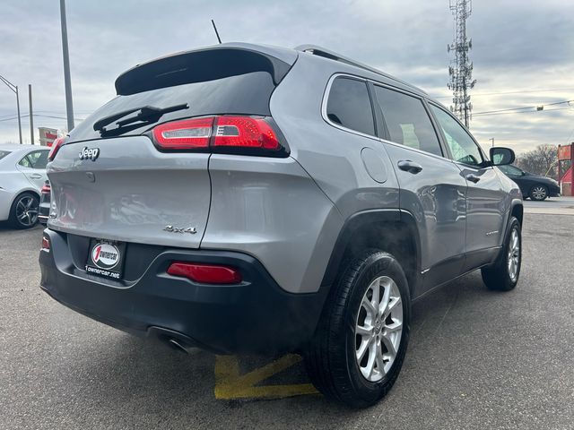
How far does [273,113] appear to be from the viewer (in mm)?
2016

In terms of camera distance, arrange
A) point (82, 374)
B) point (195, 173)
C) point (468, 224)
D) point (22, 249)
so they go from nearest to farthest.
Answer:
1. point (195, 173)
2. point (82, 374)
3. point (468, 224)
4. point (22, 249)

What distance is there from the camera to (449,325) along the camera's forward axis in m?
3.63

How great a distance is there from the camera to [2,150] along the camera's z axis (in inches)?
329

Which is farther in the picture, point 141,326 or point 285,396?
point 285,396

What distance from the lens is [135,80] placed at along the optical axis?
8.81 feet

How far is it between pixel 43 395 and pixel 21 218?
659 cm

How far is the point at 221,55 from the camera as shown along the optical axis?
2275 millimetres

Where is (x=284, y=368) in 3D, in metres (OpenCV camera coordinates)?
(-0.01, 0.96, 2.88)

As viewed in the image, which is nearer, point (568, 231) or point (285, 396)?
point (285, 396)

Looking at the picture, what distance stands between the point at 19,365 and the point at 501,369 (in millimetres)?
3012

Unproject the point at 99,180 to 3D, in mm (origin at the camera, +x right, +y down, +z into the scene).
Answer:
(-931, -171, 2283)

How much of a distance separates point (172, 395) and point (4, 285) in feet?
10.7

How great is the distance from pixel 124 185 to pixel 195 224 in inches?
18.9

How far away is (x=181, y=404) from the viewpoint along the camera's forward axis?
2.43 meters

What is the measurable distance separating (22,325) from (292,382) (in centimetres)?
231

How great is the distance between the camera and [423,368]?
112 inches

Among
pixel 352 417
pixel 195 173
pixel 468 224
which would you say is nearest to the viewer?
pixel 195 173

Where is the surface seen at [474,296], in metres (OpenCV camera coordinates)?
(1.84, 0.79, 4.51)

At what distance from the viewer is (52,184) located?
9.00ft

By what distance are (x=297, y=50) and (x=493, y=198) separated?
2578 mm

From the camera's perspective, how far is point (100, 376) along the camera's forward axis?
109 inches
